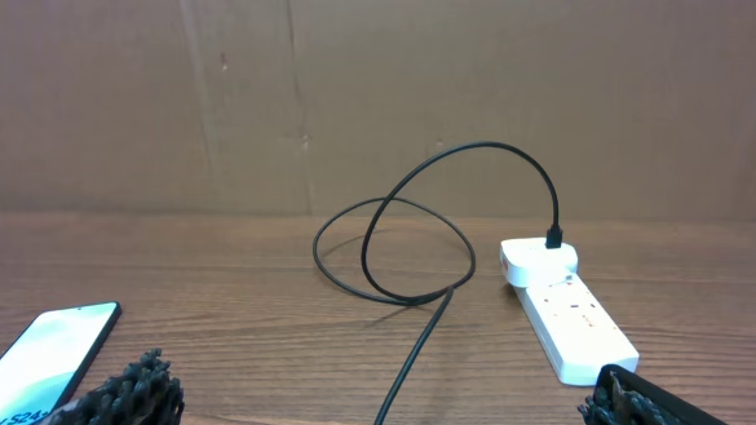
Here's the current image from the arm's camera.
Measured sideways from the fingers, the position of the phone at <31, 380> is 29.2 cm left.
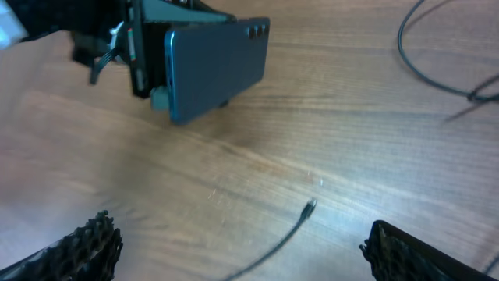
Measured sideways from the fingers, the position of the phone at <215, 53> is 2.8 cm left.
